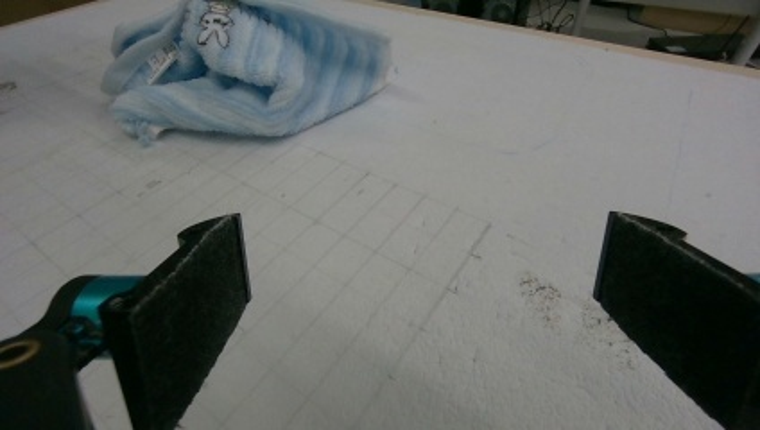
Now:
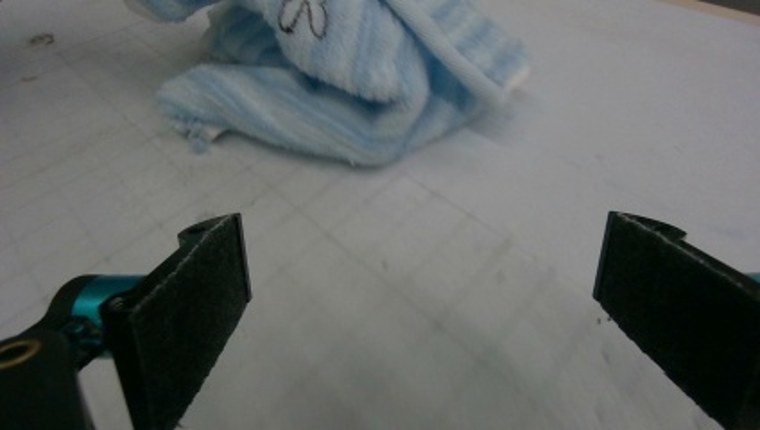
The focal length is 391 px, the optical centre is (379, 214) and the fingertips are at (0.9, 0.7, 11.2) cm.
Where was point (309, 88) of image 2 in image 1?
[223, 87]
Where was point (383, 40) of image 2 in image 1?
[269, 46]
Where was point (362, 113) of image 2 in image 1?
[262, 99]
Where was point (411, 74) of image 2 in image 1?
[288, 64]
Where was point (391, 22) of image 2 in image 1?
[275, 34]
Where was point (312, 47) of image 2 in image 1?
[219, 52]
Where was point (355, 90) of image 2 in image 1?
[249, 79]
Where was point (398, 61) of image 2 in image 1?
[280, 58]
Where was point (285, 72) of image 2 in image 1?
[206, 79]
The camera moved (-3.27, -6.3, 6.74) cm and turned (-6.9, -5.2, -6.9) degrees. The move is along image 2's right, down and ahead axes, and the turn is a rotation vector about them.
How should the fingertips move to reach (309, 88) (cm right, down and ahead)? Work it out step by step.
Match in image 1: (223, 87)
Lens distortion: small
With the camera's turn undone = (223, 87) rotated by (6.9, 5.2, 6.9) degrees = (275, 21)
Parallax in y = 21 - 88 = -67 px
Pixels from centre = 21 - 214 = -193 px
Depth = (focal length * move down - pixels from centre * move ahead) / parallax = (391 * (-6.3) - (-193) * 6.74) / (-67) = (-2463.3 - (-1300.82)) / (-67) = -1162.48 / (-67) = 17.4 cm
Right of the camera = (x - centre x) * depth / focal length = (309 - 379) * 17.4 / 391 = -3.1 cm
Down from the camera = (y - centre y) * depth / focal length = (88 - 214) * 17.4 / 391 = -5.6 cm
From the fingertips = (right, down, depth) - fingertips = (-3.1, -5.6, 17.4) - (0.9, 0.7, 11.2) = (-4.0, -6.3, 6.2) cm
Between the fingers? no
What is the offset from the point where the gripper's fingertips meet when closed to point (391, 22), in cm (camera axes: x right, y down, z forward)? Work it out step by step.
Match in image 1: (275, 34)
Lens distortion: small
With the camera's turn undone = (275, 34) rotated by (6.9, 5.2, 6.9) degrees = (333, -33)
Parallax in x = 333 - 391 = -58 px
Pixels from centre = 333 - 379 = -46 px
Depth = (focal length * move right - pixels from centre * move ahead) / parallax = (391 * (-3.27) - (-46) * 6.74) / (-58) = (-1278.57 - (-310.04)) / (-58) = -968.53 / (-58) = 16.7 cm
Right of the camera = (x - centre x) * depth / focal length = (391 - 379) * 16.7 / 391 = 0.5 cm
Down from the camera = (y - centre y) * depth / focal length = (22 - 214) * 16.7 / 391 = -8.2 cm
From the fingertips = (right, down, depth) - fingertips = (0.5, -8.2, 16.7) - (0.9, 0.7, 11.2) = (-0.4, -8.9, 5.5) cm
Between the fingers? no
